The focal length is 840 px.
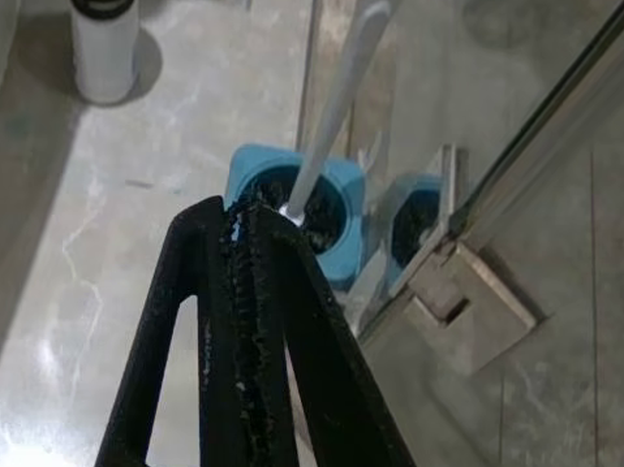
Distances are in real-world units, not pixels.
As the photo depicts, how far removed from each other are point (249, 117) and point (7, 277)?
297 mm

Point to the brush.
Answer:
(375, 7)

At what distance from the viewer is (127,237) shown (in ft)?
2.54

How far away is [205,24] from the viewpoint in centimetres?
90.6

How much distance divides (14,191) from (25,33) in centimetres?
18.9

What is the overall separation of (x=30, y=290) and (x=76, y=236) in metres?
0.07

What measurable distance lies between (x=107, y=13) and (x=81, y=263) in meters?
0.22

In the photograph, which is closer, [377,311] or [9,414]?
[377,311]

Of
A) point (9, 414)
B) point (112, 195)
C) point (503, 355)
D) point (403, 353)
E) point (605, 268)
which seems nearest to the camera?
point (605, 268)

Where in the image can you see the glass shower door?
(614,57)

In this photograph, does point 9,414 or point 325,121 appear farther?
point 9,414

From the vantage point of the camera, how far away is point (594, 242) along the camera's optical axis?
1.250ft

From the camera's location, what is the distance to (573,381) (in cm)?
44.6

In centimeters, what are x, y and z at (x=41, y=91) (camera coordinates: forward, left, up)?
(82.0, 27.4, 14.5)

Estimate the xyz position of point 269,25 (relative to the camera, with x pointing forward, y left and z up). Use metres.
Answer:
(0.926, 0.051, 0.226)

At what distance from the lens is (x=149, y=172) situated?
80.9cm

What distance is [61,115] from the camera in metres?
0.81

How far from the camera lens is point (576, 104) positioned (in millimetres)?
346

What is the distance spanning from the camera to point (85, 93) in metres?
0.81
